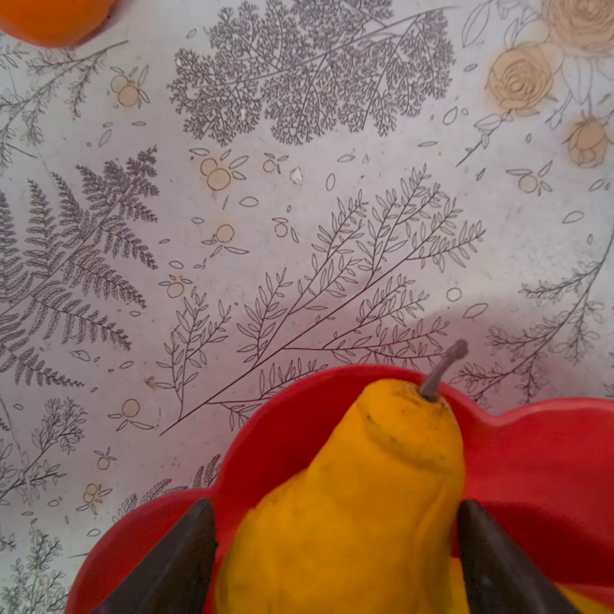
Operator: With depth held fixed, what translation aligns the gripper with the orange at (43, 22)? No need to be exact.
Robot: 125 millimeters to the left; 127 millimeters up
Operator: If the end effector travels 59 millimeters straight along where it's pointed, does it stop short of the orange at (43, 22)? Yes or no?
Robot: yes
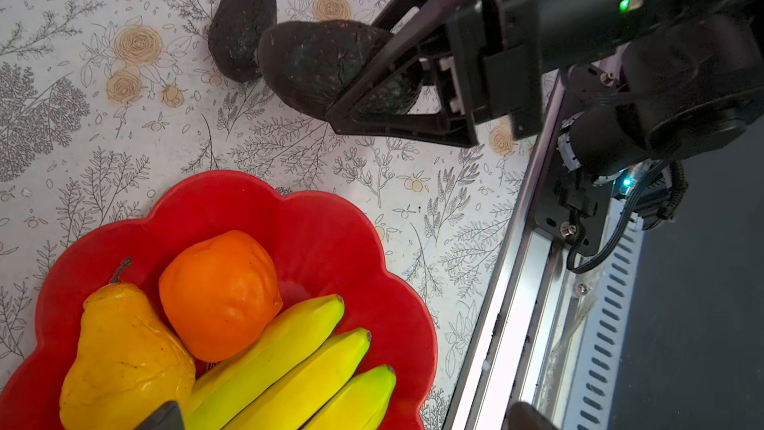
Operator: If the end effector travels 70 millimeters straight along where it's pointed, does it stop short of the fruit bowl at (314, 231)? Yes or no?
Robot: yes
